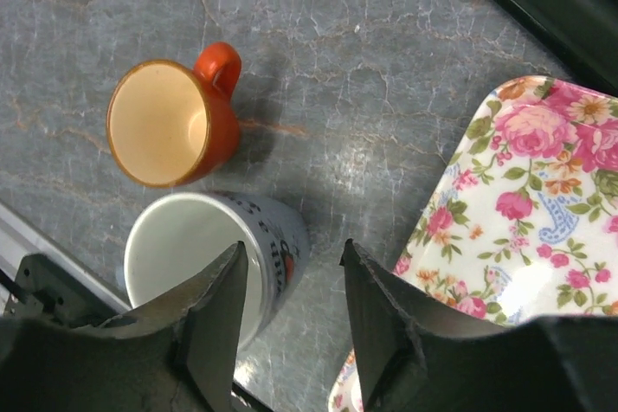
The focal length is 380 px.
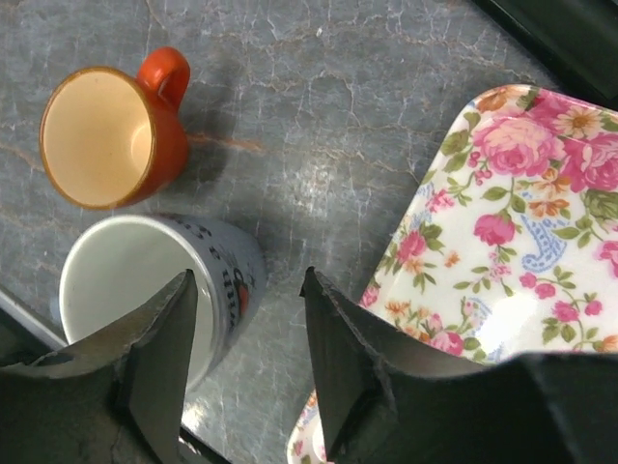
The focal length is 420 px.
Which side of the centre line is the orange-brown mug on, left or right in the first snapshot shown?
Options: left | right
left
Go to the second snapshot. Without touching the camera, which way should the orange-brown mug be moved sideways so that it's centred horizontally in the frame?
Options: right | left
right
